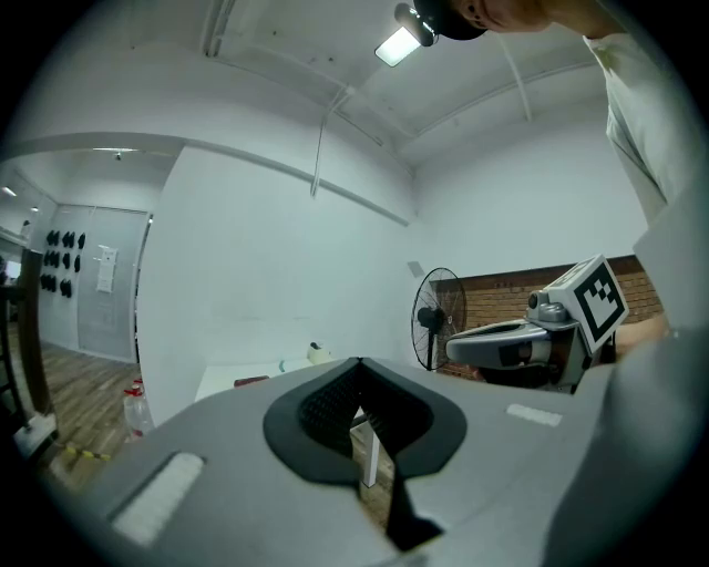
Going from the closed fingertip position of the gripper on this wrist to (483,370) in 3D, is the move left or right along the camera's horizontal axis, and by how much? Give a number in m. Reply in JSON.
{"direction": "right", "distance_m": 0.131}

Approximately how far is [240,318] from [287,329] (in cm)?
29.0

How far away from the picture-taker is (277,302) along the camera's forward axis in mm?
976

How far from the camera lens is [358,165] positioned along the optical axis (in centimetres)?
144.8

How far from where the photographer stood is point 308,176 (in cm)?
113.6

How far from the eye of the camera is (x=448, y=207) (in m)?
1.698

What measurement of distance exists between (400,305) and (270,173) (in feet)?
5.422

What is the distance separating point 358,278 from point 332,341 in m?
0.549

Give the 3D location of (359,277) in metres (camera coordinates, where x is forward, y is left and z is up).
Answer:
(1.407, -0.027, 0.038)

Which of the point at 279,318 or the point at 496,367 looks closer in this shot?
the point at 496,367

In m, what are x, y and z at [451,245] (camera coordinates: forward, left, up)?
(1.648, -1.030, 0.398)

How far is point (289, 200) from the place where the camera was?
3.495ft

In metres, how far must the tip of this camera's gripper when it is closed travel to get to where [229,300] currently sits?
0.997

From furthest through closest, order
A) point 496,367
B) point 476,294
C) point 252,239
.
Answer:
point 476,294, point 252,239, point 496,367

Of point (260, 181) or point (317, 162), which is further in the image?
point (317, 162)

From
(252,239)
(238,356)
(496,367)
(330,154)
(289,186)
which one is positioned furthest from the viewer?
(330,154)

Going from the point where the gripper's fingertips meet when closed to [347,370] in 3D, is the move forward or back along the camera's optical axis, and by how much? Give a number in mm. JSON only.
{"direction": "back", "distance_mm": 20}

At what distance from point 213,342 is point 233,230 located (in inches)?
25.42

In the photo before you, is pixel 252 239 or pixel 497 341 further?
pixel 252 239

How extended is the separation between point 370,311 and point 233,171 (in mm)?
1489

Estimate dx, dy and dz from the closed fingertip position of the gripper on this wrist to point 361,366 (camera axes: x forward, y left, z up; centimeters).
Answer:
(-1.0, 0.5, 0.0)

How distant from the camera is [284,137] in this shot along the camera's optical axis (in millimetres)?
990

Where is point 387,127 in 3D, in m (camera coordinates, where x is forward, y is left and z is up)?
(1.655, -0.391, 1.958)

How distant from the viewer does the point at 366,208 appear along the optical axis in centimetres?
153.6

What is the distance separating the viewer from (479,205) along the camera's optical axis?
142.8 cm

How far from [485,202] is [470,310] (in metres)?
1.150

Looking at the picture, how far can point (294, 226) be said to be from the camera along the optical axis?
3.535 ft
